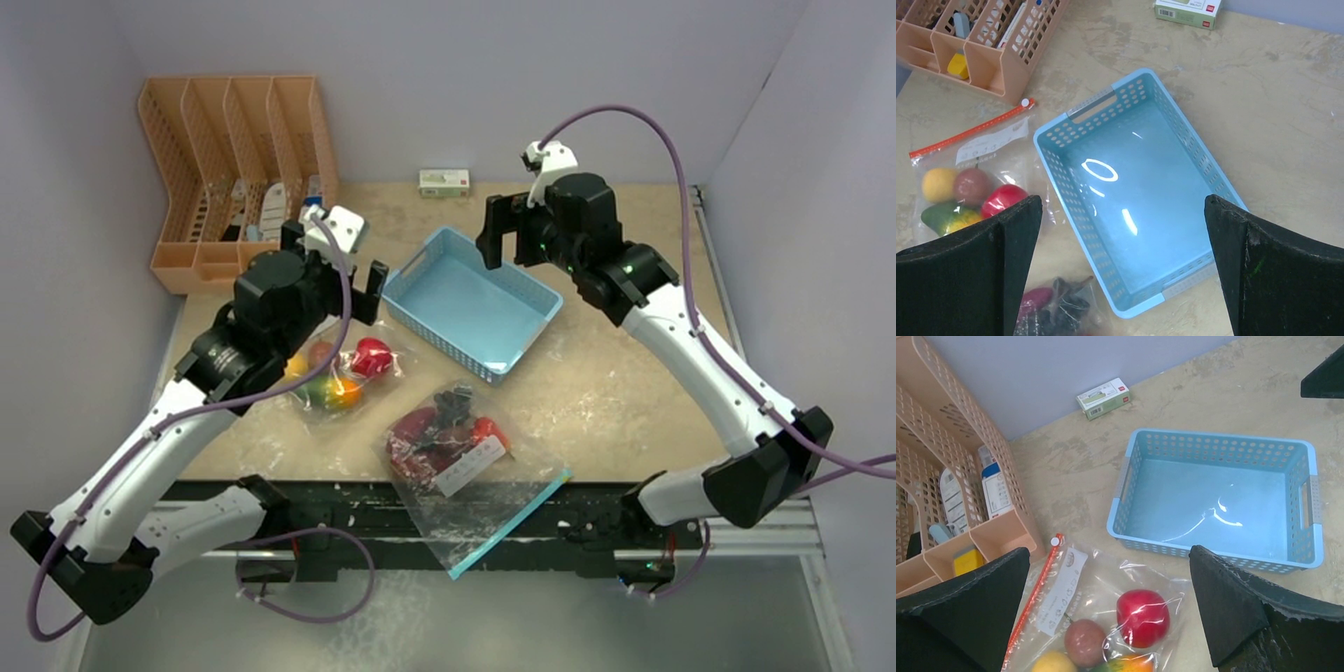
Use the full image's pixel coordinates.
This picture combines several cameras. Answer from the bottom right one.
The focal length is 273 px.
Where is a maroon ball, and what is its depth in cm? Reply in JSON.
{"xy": [1084, 642], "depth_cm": 37.8}
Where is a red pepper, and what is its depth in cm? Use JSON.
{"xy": [1142, 617], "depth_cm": 35.7}
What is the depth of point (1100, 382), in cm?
63.5
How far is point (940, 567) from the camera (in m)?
0.450
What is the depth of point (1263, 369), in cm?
62.6
